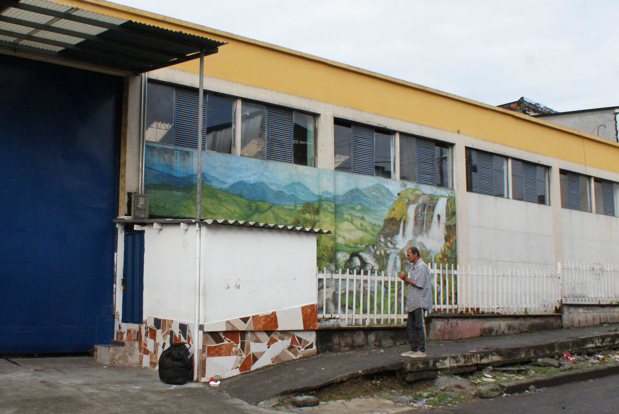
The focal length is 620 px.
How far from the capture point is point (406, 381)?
865 cm

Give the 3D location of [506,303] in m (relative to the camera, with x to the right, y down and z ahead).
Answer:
(4.17, 2.06, 13.63)

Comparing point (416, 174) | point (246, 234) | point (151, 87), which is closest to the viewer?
point (246, 234)

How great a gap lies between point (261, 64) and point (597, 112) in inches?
639

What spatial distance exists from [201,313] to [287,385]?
1567mm

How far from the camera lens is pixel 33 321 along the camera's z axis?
970 cm

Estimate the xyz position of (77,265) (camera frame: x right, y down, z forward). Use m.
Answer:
(-3.91, 1.00, 10.21)

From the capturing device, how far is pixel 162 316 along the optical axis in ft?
30.6

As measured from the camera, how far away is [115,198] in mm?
10700

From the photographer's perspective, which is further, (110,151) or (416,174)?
(416,174)

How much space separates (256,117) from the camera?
41.8ft

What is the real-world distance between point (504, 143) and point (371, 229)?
19.8ft

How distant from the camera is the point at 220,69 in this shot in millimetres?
12052

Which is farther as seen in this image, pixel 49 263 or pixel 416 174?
pixel 416 174

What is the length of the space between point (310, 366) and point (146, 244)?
3300mm

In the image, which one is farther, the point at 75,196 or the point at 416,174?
the point at 416,174

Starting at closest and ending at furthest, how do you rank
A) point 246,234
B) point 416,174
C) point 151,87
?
1. point 246,234
2. point 151,87
3. point 416,174

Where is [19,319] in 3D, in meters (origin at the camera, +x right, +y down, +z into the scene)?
(-4.64, 1.80, 9.58)

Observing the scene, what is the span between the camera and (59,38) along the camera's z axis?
932 cm

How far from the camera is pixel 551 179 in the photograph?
19.7 metres

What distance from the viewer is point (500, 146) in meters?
18.2

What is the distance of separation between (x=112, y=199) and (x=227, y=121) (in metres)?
2.85

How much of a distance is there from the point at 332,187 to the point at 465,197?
465 centimetres
